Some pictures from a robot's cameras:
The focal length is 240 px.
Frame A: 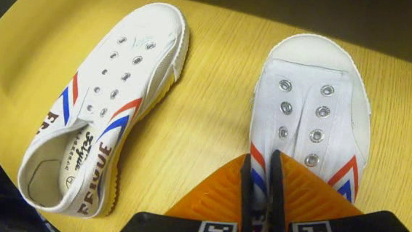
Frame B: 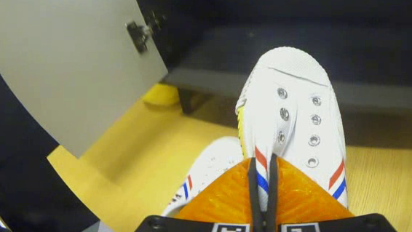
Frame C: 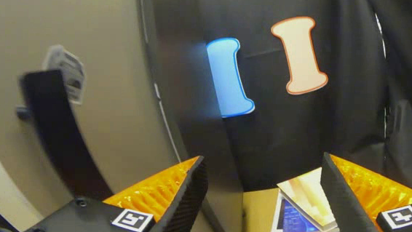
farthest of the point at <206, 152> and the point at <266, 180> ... point at <266, 180>
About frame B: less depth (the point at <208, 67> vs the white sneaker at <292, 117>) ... white sneaker at <292, 117>
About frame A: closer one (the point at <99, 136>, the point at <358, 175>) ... point at <358, 175>
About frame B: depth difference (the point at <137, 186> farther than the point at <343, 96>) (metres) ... 0.146
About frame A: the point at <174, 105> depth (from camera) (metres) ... 0.187
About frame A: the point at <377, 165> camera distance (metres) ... 0.137
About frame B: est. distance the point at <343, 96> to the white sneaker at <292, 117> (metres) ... 0.140
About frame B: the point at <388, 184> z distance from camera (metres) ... 0.237
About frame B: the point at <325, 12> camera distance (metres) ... 0.397
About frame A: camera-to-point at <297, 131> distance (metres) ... 0.134
